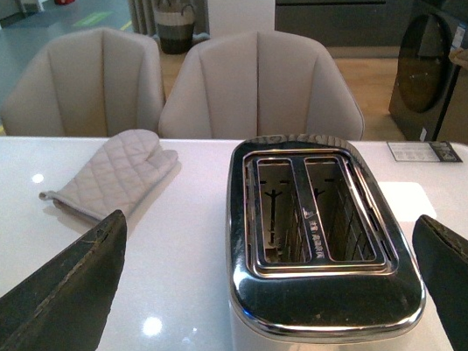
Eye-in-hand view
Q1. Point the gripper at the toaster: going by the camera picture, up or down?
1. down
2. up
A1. 1.

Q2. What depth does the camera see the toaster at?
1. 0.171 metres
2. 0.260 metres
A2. 2.

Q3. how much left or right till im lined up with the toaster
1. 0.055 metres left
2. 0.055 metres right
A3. 2.

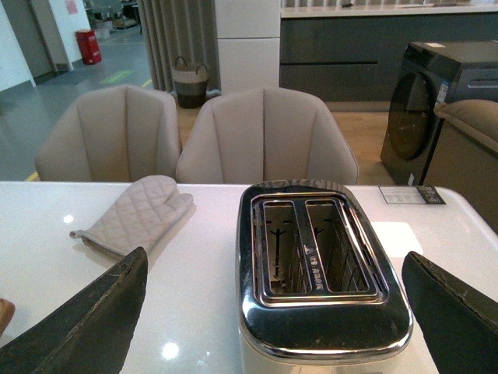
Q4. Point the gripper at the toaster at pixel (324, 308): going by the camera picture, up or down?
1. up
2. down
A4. 2.

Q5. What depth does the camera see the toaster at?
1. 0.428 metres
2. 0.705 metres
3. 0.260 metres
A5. 3.

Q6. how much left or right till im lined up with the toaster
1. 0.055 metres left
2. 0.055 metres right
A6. 2.

